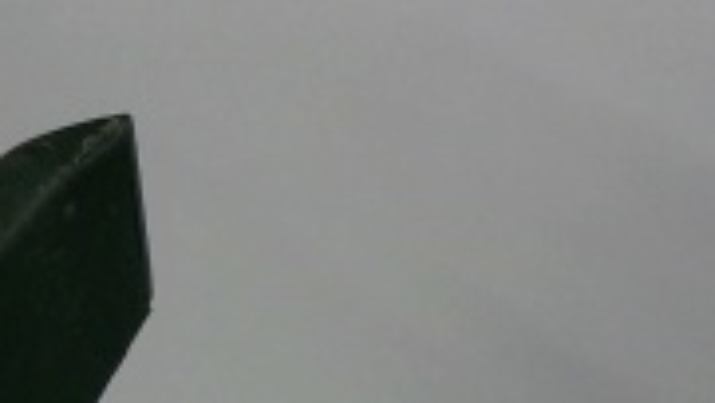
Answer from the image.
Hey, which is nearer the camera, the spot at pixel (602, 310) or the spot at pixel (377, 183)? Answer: The spot at pixel (602, 310)
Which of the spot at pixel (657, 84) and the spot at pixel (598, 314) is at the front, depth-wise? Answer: The spot at pixel (598, 314)
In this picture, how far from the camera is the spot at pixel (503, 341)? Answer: 23.0cm
